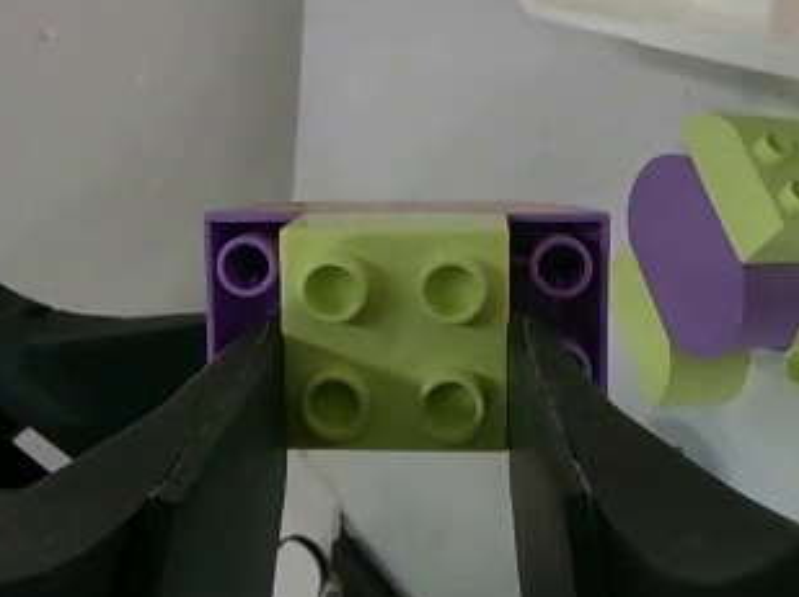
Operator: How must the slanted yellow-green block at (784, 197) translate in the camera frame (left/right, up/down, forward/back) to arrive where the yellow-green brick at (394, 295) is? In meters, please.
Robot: left 0.096, down 0.015, back 0.124
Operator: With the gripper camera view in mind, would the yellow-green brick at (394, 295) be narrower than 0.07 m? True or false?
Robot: True
